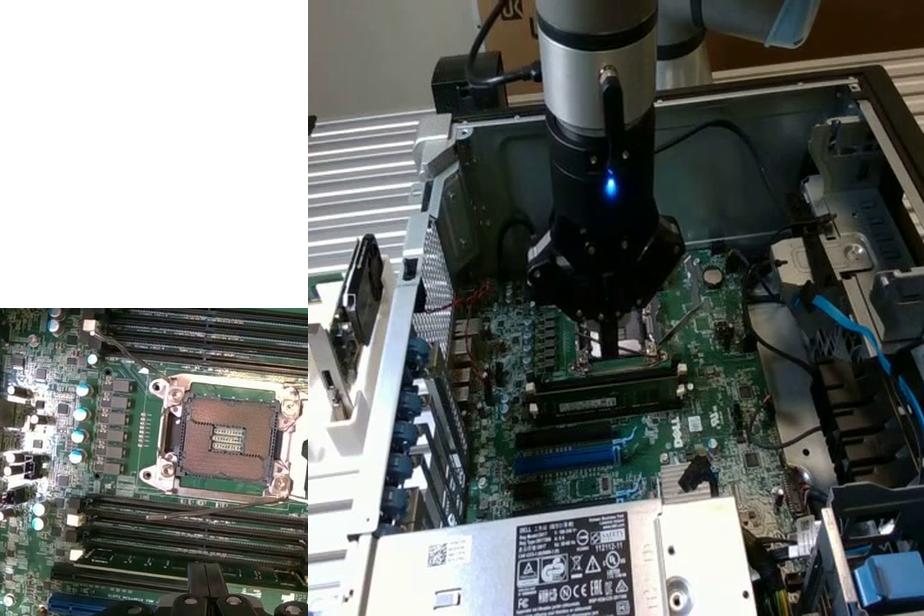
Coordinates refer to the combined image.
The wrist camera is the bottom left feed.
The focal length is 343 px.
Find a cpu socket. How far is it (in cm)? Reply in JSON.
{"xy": [224, 435], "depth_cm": 21.4}
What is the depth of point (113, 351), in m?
0.21
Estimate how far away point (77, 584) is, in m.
0.22
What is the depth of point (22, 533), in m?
0.22
